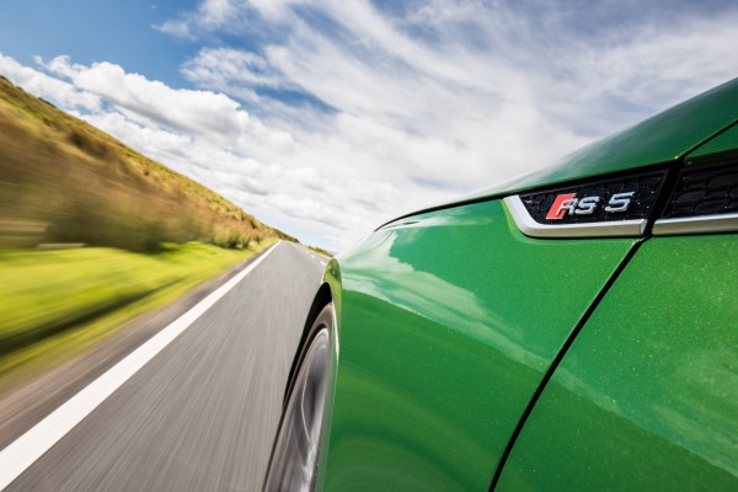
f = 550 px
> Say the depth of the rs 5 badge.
20.5 in
